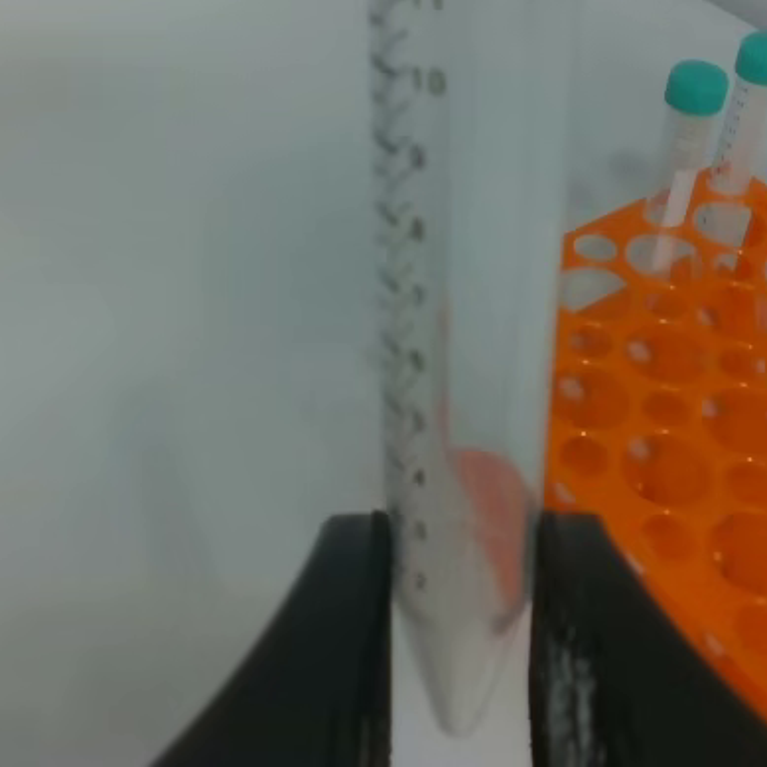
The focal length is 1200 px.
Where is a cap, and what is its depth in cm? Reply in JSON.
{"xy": [697, 81], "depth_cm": 43.4}
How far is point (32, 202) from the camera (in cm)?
52.5
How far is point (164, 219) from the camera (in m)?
0.524
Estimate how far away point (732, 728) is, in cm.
8.0
